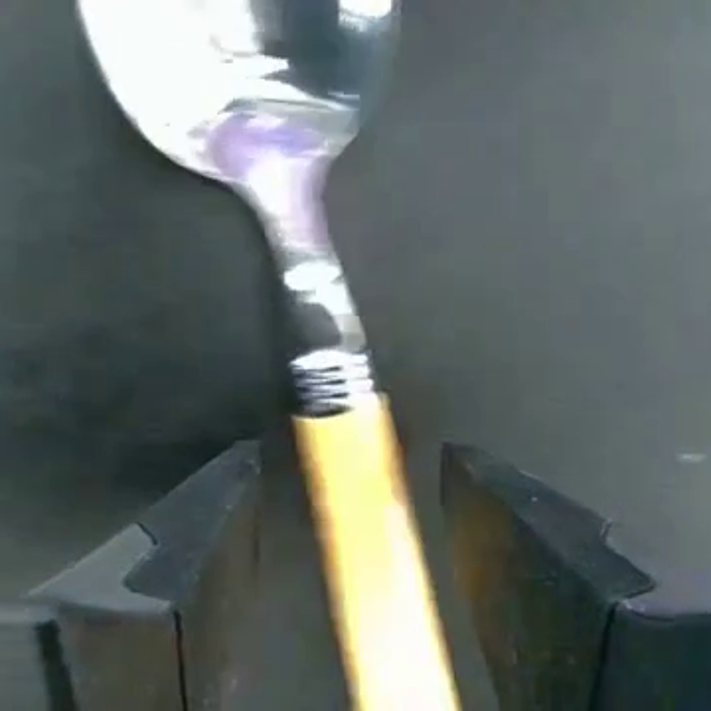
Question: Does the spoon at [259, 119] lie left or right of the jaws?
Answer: Left.

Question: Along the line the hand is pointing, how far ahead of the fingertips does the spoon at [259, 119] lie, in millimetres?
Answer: 8 millimetres.

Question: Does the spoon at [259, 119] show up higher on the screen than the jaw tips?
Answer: Yes.

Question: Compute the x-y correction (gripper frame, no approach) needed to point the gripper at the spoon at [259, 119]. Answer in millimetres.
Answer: Left: 16 millimetres / up: 57 millimetres.

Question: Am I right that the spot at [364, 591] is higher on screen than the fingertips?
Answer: No.

